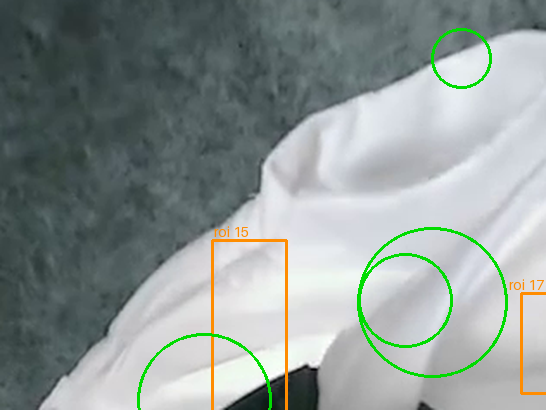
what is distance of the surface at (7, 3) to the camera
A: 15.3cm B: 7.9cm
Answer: A
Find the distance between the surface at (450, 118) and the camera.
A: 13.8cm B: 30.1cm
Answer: A
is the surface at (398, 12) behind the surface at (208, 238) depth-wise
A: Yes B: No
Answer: B
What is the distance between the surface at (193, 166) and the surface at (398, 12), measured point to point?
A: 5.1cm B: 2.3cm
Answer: A
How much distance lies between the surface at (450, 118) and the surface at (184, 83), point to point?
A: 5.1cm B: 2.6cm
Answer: A
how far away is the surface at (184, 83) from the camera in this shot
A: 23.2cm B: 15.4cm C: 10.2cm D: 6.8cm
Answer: B
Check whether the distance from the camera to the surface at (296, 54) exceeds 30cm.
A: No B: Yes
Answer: A
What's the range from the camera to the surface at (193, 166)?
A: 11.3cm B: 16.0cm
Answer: B
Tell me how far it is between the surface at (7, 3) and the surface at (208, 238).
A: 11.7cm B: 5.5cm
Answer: B
